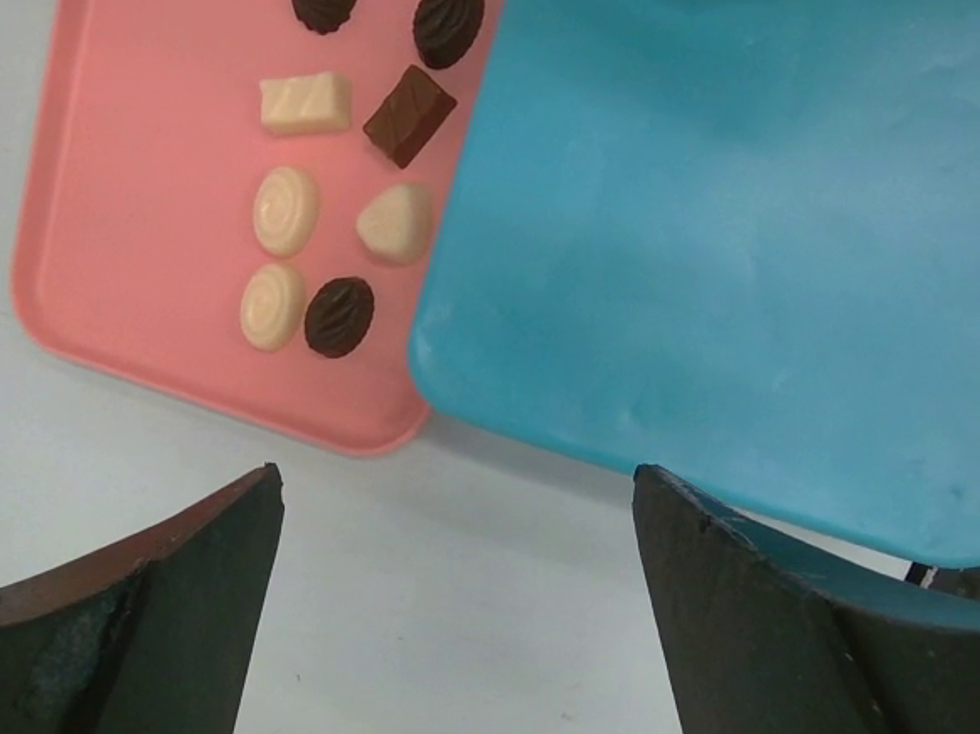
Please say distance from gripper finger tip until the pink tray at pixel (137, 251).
23.7 centimetres
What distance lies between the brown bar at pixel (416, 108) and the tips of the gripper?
17.5 centimetres
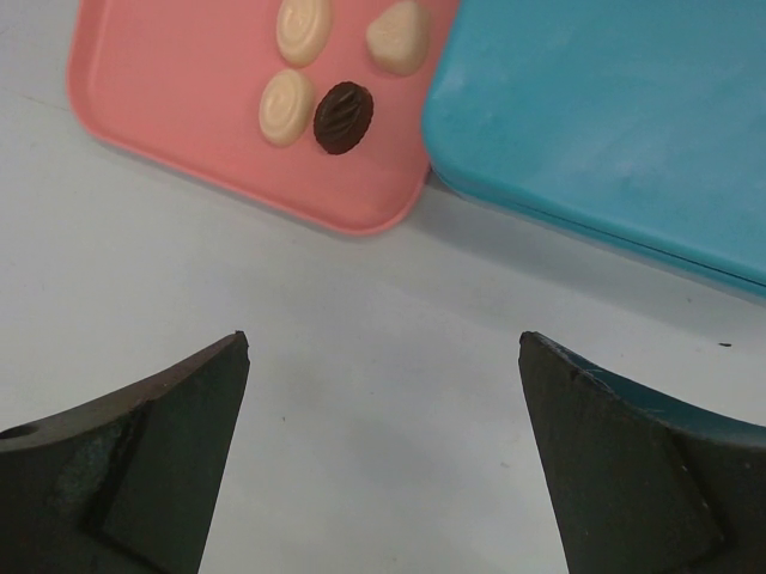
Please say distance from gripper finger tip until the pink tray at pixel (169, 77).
21.7 centimetres
